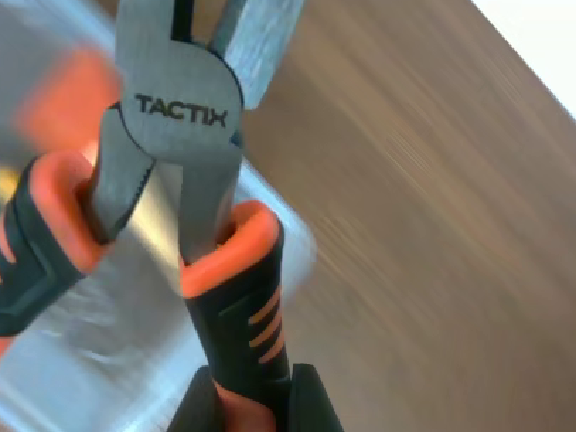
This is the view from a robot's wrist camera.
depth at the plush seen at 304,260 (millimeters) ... Not in frame.
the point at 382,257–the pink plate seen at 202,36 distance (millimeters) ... No pink plate in this image.
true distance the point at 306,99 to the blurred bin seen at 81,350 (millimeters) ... 258
